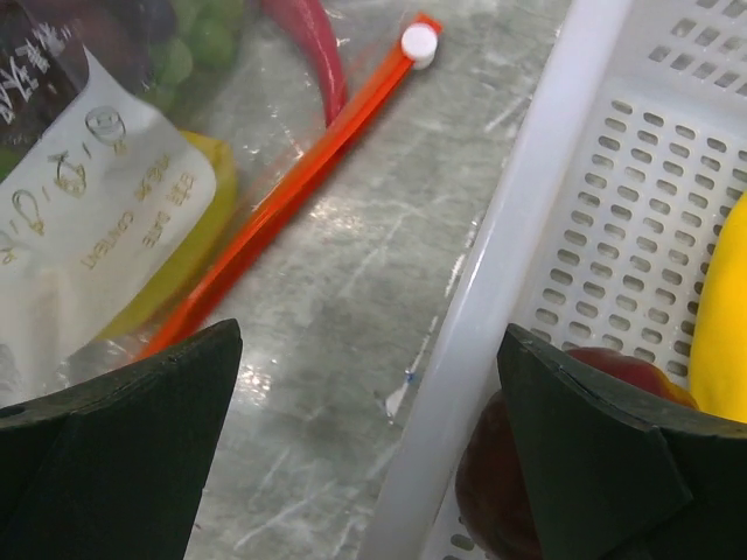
Which direction in the camera image, right or left, would you advise sending the gripper so it ends up farther from the orange-red zipper strip near (276,210)?
Right.
Which side of the gripper, right or left, faces away from the orange-red zipper strip near (276,210) in the camera image?
Right.
